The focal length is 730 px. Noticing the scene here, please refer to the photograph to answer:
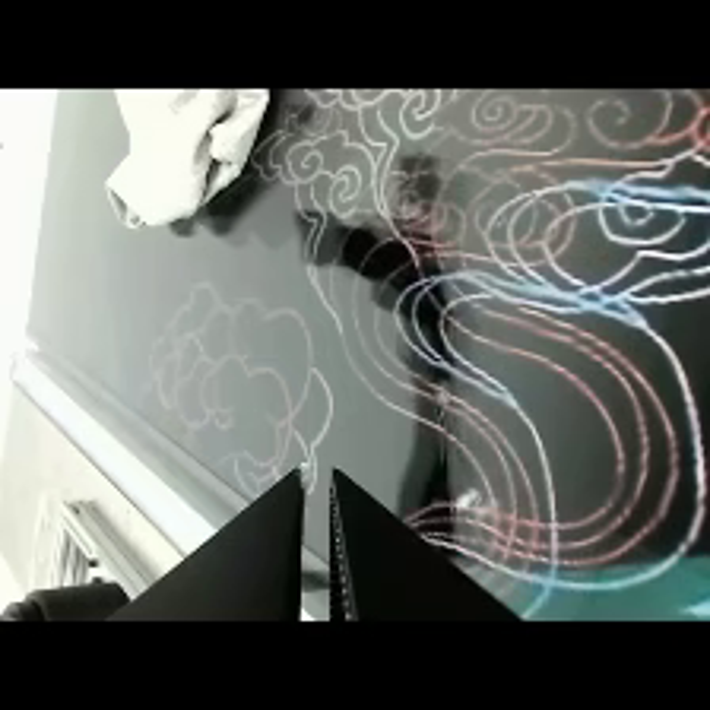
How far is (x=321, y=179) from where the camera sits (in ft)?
1.724

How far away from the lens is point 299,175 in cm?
54.8

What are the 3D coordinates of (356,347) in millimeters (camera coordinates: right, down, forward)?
(33, -32, 488)

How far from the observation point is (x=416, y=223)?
44.7 cm

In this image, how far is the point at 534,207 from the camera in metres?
0.379

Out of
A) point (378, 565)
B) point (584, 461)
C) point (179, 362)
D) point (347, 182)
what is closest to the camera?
point (378, 565)

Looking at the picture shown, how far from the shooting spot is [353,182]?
0.497m

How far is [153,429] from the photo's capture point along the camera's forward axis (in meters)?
0.723

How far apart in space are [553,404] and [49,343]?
0.797 metres

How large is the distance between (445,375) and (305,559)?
0.590ft

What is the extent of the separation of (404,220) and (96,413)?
1.561ft

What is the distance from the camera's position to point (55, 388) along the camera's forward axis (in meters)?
0.901

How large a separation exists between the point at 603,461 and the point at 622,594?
0.061m

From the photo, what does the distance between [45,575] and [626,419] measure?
0.757 meters

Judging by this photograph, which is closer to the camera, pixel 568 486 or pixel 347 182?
pixel 568 486

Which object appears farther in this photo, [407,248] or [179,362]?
[179,362]

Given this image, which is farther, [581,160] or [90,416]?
[90,416]

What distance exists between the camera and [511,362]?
38.6cm

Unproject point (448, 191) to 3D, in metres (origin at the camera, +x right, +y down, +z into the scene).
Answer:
(0.082, -0.119, 0.427)

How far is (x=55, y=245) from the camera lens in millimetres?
998

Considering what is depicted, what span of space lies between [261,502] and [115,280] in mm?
703

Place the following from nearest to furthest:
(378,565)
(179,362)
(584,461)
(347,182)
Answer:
1. (378,565)
2. (584,461)
3. (347,182)
4. (179,362)

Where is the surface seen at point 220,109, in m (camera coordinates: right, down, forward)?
(-0.071, -0.231, 0.589)
